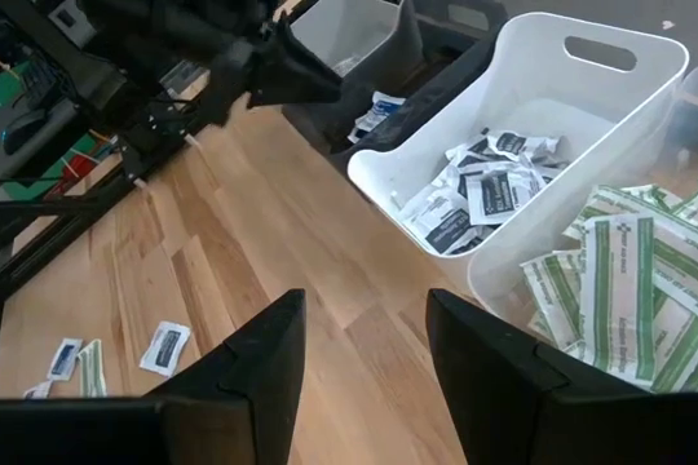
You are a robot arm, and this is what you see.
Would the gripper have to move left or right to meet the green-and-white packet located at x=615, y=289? Right
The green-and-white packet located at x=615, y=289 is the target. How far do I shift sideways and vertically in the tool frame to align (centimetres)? Right: 14.1 centimetres / down: 5.1 centimetres
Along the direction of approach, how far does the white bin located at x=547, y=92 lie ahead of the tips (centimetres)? About 28.3 centimetres
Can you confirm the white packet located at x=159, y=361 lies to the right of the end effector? No
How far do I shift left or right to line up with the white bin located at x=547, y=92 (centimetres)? Right: 17.5 centimetres
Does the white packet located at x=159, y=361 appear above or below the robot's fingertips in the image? Below
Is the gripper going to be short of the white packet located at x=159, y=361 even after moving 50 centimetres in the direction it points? No
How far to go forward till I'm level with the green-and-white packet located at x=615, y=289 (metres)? About 0.101 metres
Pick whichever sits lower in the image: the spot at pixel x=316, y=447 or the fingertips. The spot at pixel x=316, y=447
